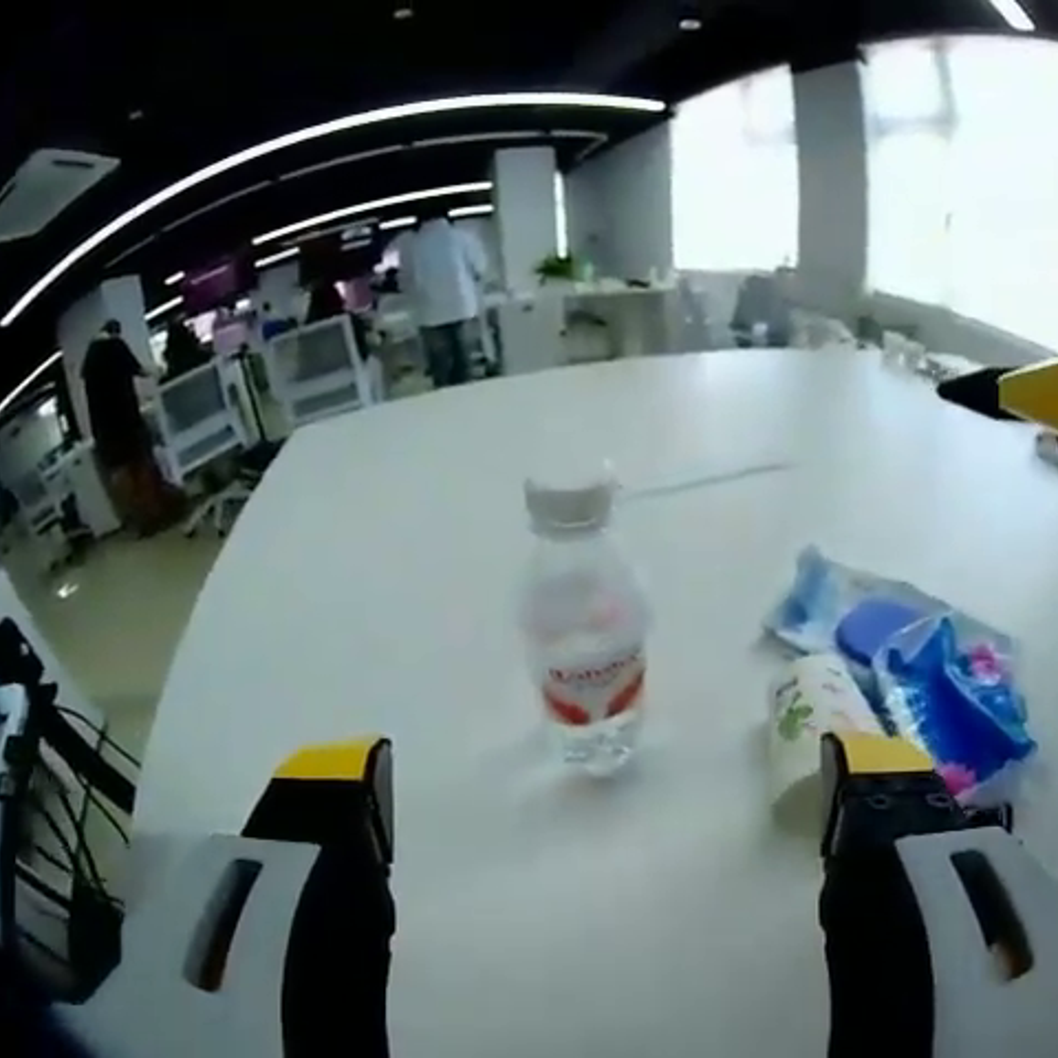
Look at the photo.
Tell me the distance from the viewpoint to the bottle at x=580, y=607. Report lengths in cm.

~17.0 centimeters

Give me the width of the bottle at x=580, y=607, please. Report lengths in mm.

~48 millimeters

